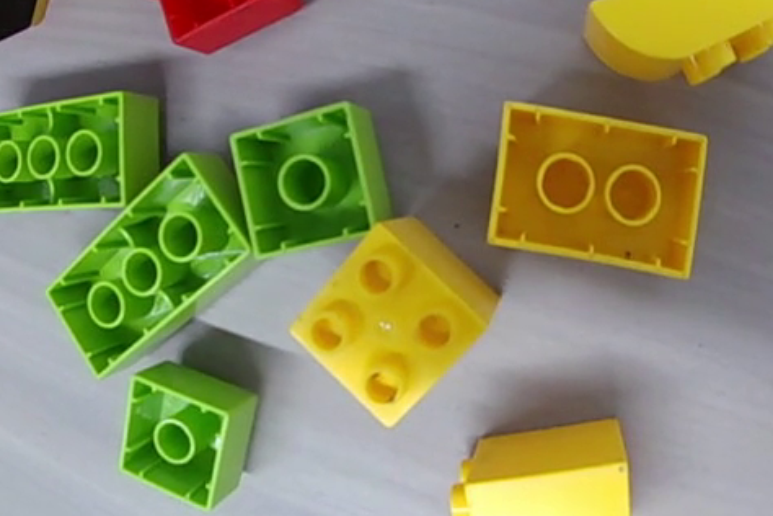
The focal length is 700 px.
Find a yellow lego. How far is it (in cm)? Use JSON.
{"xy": [403, 309], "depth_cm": 14.2}
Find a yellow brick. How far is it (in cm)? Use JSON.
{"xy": [540, 498], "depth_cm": 14.3}
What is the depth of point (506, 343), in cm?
17.3
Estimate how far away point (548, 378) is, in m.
0.170
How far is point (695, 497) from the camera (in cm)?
15.8
